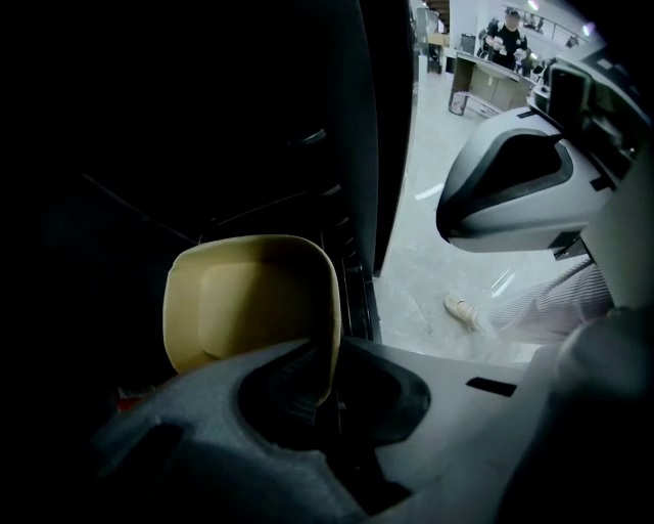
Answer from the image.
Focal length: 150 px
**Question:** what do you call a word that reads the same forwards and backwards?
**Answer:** a palindrome

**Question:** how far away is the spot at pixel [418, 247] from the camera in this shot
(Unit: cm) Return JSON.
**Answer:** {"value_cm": 71}

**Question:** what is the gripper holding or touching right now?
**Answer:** a yellowish plastic bin, by its rim

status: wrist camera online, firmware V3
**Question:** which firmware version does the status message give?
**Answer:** V3

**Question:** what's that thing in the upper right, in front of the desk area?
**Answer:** it's a white and black piece of robot hardware, probably part of another arm or gripper.

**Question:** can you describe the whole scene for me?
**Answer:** a grey and black gripper is at a yellowish bin in a dark area on the left. on the right there's a bright room with a shiny pale floor, more white and black robot hardware, and someone's leg in light striped trousers. a person in a dark top is standing by a desk in the background.

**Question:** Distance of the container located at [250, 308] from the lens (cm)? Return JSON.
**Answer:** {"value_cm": 13}

